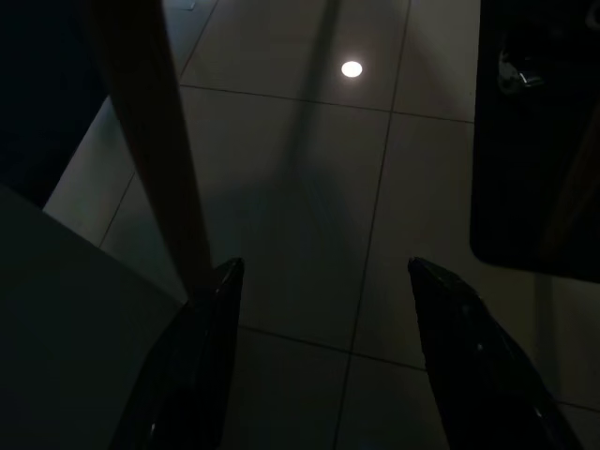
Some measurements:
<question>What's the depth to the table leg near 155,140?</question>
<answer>0.313 metres</answer>
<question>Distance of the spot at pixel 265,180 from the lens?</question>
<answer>0.907 metres</answer>
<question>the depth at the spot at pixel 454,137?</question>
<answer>0.922 metres</answer>
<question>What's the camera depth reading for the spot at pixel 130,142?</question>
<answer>0.308 metres</answer>
